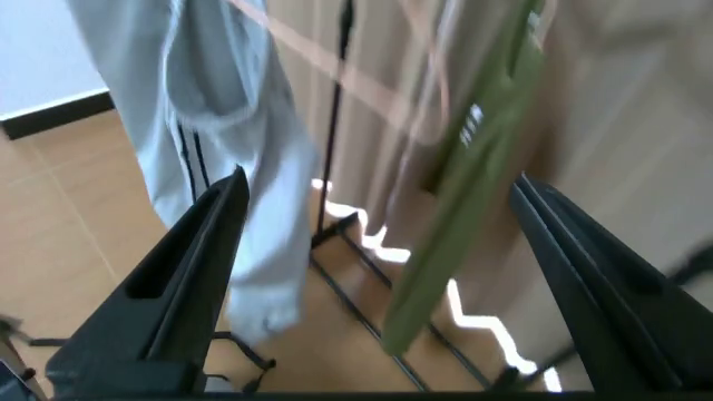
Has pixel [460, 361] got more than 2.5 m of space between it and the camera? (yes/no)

No

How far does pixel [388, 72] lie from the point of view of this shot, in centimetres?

92.9 cm

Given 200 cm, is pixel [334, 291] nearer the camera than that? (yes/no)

Yes

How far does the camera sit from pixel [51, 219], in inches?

49.9 in

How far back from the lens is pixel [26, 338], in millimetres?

1011 mm

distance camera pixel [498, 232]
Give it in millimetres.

864 mm

